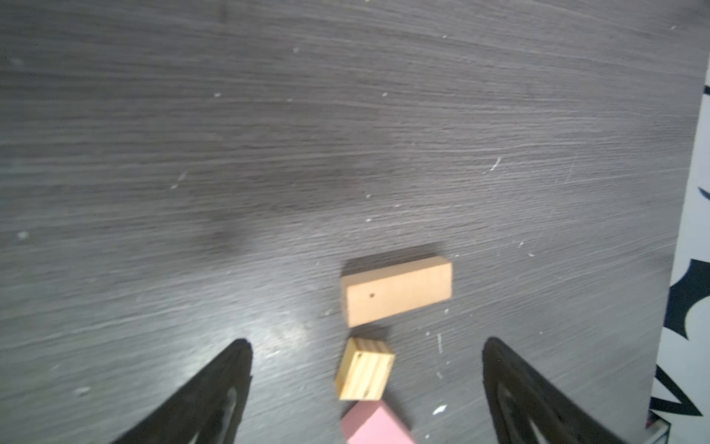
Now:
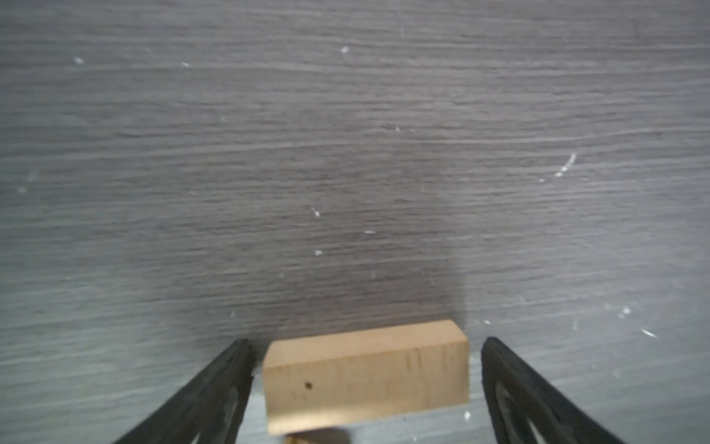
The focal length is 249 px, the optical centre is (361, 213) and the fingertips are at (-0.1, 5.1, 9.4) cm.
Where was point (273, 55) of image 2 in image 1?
[343, 96]
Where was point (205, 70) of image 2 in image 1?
[302, 104]
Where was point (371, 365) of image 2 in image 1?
[404, 281]
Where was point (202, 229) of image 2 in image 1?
[299, 209]
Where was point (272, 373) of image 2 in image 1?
[352, 291]
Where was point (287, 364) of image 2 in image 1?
[360, 284]
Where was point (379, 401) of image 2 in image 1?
[407, 301]
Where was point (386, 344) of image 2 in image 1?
[411, 269]
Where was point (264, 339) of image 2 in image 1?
[336, 277]
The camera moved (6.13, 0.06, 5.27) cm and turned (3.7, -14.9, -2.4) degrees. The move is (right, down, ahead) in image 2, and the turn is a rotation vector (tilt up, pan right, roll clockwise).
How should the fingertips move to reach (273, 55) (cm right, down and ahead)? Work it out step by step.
In image 1: (343, 96)
Lens distortion: small
Corrected for the turn = (343, 96) rotated by (-3.7, 14.9, 2.4) degrees = (413, 114)
Shift in x = 413 − 273 = 140 px
Pixels from centre = 413 − 361 = 52 px
Depth = (focal length × move right − pixels from centre × move ahead) ÷ shift = (249 × 6.13 − 52 × 5.27) ÷ 140 = (1526.37 − 274.04) ÷ 140 = 1252.33 ÷ 140 = 8.9 cm
Right of the camera ≈ -3.2 cm
Down from the camera ≈ -5.3 cm
Offset = (right, down, depth) − fingertips = (-3.2, -5.3, 8.9) − (-0.1, 5.1, 9.4) = (-3.1, -10.4, -0.5) cm
Would closing now pinch that exact spot? no
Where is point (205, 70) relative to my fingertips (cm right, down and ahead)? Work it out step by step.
In image 1: (302, 104)
Lens distortion: small
Corrected for the turn = (302, 104) rotated by (-3.7, 14.9, 2.4) degrees = (372, 124)
Shift in x = 372 − 205 = 167 px
Pixels from centre = 372 − 361 = 11 px
Depth = (focal length × move right − pixels from centre × move ahead) ÷ shift = (249 × 6.13 − 11 × 5.27) ÷ 167 = (1526.37 − 57.97) ÷ 167 = 1468.4 ÷ 167 = 8.8 cm
Right of the camera ≈ -5.6 cm
Down from the camera ≈ -4.8 cm
Offset = (right, down, depth) − fingertips = (-5.6, -4.8, 8.8) − (-0.1, 5.1, 9.4) = (-5.5, -9.9, -0.6) cm
Would closing now pinch that exact spot? no
